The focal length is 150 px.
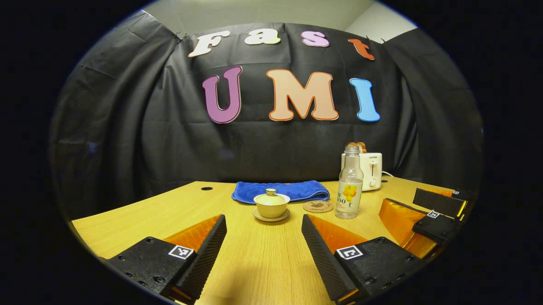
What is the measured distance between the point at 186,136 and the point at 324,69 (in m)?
0.857

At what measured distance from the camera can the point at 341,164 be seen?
0.685 metres

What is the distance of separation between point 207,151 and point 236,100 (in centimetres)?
32.2

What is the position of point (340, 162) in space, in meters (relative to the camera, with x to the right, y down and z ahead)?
(0.348, 0.054, 0.683)

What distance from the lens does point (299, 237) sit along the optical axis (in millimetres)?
232

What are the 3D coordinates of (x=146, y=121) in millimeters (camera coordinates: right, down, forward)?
(-789, -231, 663)

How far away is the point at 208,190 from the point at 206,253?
545mm

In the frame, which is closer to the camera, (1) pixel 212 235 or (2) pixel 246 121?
(1) pixel 212 235

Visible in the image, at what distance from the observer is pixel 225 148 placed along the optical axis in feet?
2.273

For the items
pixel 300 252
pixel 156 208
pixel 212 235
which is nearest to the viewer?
pixel 212 235

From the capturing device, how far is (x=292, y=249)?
19.6cm

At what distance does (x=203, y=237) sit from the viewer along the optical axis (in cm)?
8.9

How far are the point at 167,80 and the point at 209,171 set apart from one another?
29.05 inches

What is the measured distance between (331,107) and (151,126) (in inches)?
40.58

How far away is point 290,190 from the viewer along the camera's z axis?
18.84 inches

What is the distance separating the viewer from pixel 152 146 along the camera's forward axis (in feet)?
2.182

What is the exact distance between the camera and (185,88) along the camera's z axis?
2.226 ft

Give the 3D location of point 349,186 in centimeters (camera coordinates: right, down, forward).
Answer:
(17.0, 8.2, 28.0)

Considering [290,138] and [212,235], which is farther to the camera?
[290,138]

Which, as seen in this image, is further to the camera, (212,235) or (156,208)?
(156,208)

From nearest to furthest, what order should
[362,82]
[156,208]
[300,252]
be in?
[300,252], [156,208], [362,82]

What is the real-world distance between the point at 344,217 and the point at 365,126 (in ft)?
1.972

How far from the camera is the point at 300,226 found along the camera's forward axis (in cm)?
27.8
